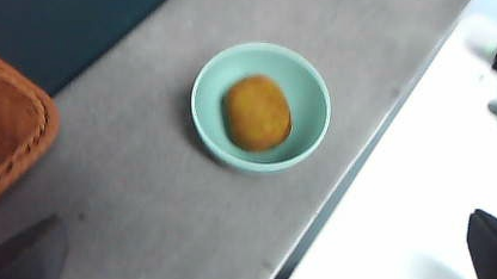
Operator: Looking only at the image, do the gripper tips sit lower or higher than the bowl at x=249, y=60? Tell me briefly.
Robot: In the image, the gripper tips appear lower than the bowl at x=249, y=60.
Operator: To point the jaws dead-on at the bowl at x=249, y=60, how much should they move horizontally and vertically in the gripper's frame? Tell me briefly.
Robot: Move 2.0cm to the left and 7.1cm down.
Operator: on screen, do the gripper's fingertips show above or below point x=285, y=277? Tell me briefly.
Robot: The gripper's fingertips appear above point x=285, y=277 in the image.
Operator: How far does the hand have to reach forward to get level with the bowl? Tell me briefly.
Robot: Looks like 37.2cm.
